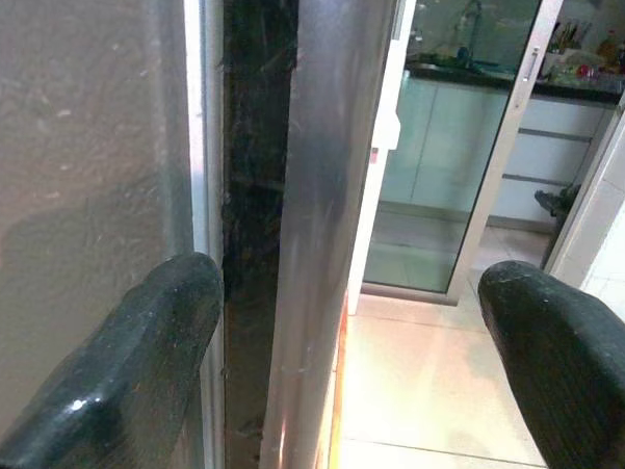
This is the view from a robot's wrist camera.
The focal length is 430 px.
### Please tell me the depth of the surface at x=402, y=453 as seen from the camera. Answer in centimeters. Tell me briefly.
Around 99.2 cm.

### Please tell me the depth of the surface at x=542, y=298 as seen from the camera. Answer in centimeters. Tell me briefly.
Around 7.8 cm.

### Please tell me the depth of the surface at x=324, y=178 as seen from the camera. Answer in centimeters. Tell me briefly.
Around 10.1 cm.

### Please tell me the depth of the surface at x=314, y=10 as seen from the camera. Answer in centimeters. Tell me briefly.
Around 8.3 cm.

